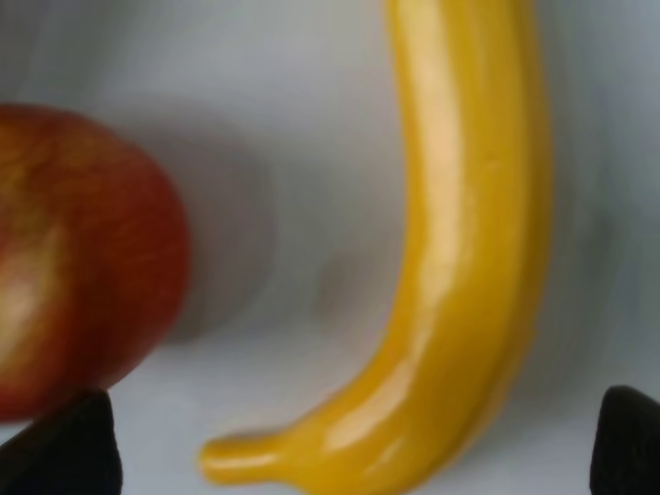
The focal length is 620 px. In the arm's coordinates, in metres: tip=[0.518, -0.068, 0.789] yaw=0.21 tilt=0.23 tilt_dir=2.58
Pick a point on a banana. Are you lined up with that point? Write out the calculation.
Banana: pixel (440, 371)
Spot straight below the gripper: (381, 300)
Gap right in the picture ~ 0.017 m
Gap up in the picture ~ -0.006 m
Picture right, in the arm's axes = (cos(yaw), sin(yaw)) = (cos(0.21), sin(0.21)) = (0.978, 0.208)
Picture up, in the arm's axes = (-sin(yaw), cos(yaw)) = (-0.208, 0.978)
Move = gap right * picture right + gap up * picture up = 0.017 * (0.978, 0.208) + (-0.006) * (-0.208, 0.978) = (0.018, -0.002) m
Goal = tip + move = (0.518, -0.068) + (0.018, -0.002) = (0.536, -0.070) m
Distance to move = sqrt(0.018**2 + (-0.002)**2) = 0.018 m
Lined up (within 0.02 m)? 0.018 < 0.02, so yes
